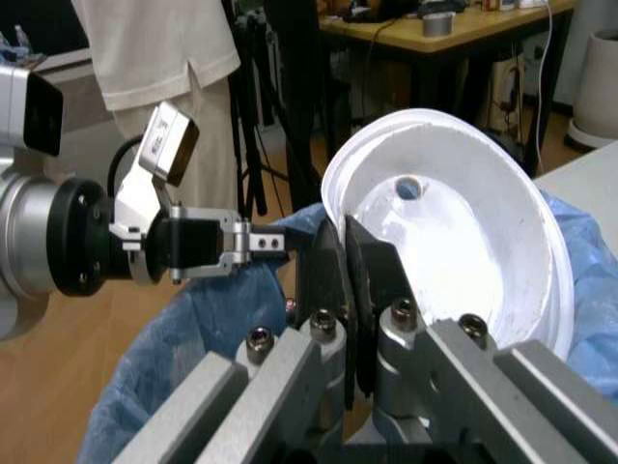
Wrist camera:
Prompt: What is the depth value of the spot at pixel x=291, y=54? (Unit: centimeters)
Response: Around 144.9 centimeters.

Prompt: Is the spot at pixel x=512, y=81 nearer than 300 centimeters to the camera or not? Answer yes or no.
Response: Yes.

Prompt: Please verify whether the lens is less than 100 centimeters from the spot at pixel x=591, y=38. Answer yes or no.
Response: No.

Prompt: Does the gap between the lens and the spot at pixel x=192, y=74 exceed 130 centimeters? Answer yes or no.
Response: No.

Prompt: How far is the spot at pixel x=510, y=214 located from the spot at pixel x=291, y=54? (Unit: centimeters)
Response: The distance is about 144.3 centimeters.

Prompt: Can you estimate how far the spot at pixel x=512, y=81 is from the spot at pixel x=192, y=74? (Unit: centimeters)
Response: About 209.0 centimeters apart.

Prompt: Relative to the camera, is the spot at pixel x=510, y=214 nearer than the spot at pixel x=612, y=210? Answer yes or no.
Response: Yes.

Prompt: how about the spot at pixel x=26, y=422, is it farther than 50 centimeters from the camera
Answer yes or no.
Response: Yes.

